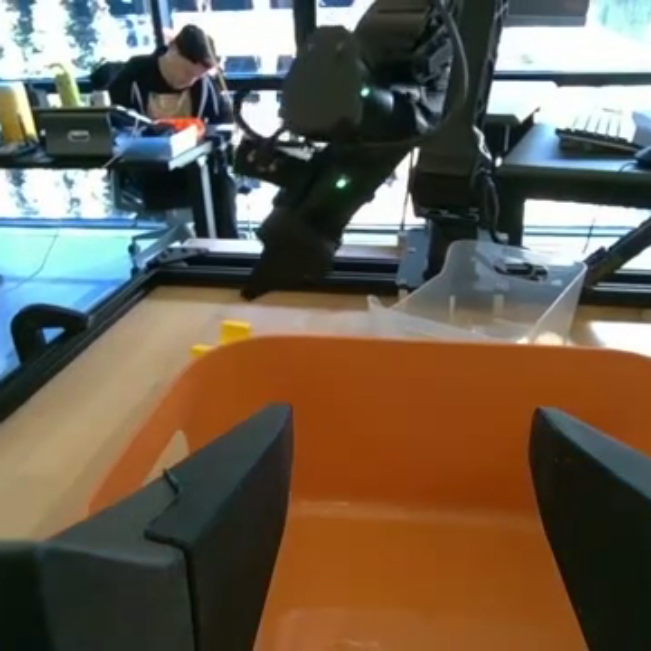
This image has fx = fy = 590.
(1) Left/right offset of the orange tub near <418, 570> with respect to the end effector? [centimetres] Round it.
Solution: Right: 3 centimetres.
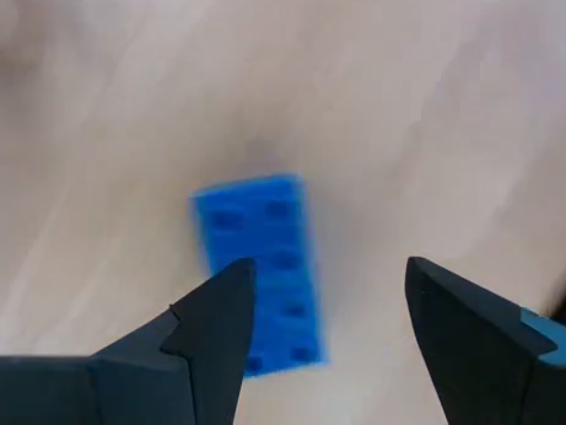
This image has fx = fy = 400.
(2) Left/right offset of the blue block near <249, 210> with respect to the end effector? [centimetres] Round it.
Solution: Left: 2 centimetres.
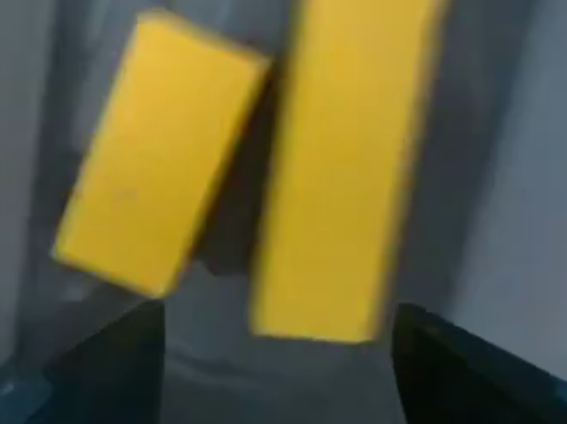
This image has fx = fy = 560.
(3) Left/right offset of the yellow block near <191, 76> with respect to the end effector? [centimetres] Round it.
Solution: Left: 2 centimetres.
